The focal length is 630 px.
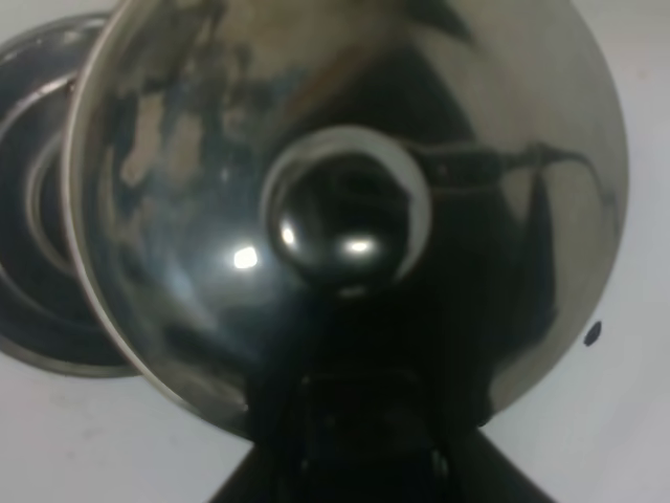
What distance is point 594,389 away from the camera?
0.982 ft

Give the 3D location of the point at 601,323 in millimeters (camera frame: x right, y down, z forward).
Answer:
(118, 30, 280)

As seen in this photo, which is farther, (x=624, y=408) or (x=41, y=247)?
(x=624, y=408)

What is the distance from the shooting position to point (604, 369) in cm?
29.6

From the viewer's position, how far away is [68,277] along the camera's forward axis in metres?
0.17

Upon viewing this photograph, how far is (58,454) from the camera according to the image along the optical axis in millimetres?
183

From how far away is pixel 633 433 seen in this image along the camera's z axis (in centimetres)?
32.9

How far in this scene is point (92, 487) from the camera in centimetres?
19.1

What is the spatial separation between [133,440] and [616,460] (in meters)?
0.25

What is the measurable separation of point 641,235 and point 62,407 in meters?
0.23

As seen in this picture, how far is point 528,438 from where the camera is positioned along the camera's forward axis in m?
0.29

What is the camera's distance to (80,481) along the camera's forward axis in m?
0.19

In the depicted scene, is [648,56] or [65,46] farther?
[648,56]

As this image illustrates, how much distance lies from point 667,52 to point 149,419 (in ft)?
0.77

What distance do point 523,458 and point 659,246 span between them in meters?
0.11

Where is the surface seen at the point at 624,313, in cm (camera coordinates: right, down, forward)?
(13.0, 2.6, 28.5)

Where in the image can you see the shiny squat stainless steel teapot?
(187, 156)

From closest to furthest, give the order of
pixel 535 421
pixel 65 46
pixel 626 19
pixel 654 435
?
pixel 65 46 < pixel 626 19 < pixel 535 421 < pixel 654 435
